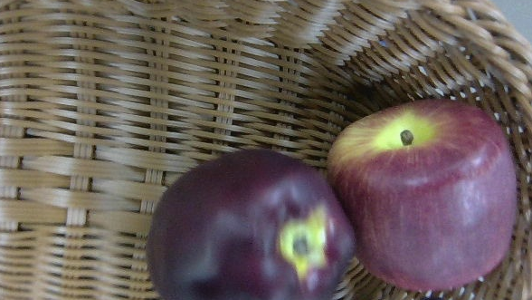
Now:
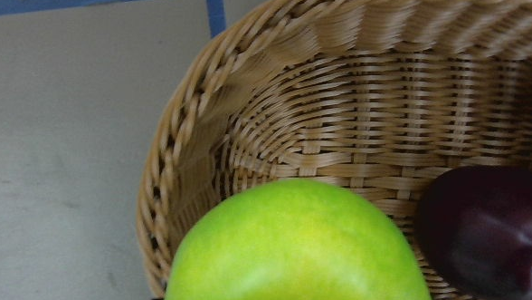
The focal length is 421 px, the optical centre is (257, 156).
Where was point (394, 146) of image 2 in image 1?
[133, 140]
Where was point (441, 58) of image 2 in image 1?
[198, 33]
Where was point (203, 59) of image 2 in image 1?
out of view
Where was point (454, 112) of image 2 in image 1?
[216, 106]
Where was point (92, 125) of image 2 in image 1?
out of view
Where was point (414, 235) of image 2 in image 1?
[147, 262]
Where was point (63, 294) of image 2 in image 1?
out of view
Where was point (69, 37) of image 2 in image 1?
out of view
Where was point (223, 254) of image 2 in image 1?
out of view
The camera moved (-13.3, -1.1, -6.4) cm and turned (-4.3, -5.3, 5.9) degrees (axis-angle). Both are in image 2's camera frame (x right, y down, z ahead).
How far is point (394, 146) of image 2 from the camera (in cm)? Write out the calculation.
Match in image 1: (133, 140)
Lens distortion: small
With the camera's turn undone = (133, 140) rotated by (4.3, 5.3, -5.9) degrees = (171, 120)
Shift in x = 171 - 394 = -223 px
Pixels from centre = 171 - 257 = -86 px
Depth = (focal length * move right - pixels from centre * move ahead) / shift = (421 * (-13.3) - (-86) * (-6.4)) / (-223) = (-5599.3 - 550.4) / (-223) = -6149.7 / (-223) = 27.6 cm
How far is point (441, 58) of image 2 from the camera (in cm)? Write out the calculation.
Match in image 1: (198, 33)
Lens distortion: small
With the camera's turn undone = (198, 33) rotated by (4.3, 5.3, -5.9) degrees = (222, 4)
Shift in x = 222 - 441 = -219 px
Pixels from centre = 222 - 257 = -35 px
Depth = (focal length * move right - pixels from centre * move ahead) / shift = (421 * (-13.3) - (-35) * (-6.4)) / (-219) = (-5599.3 - 224) / (-219) = -5823.3 / (-219) = 26.6 cm
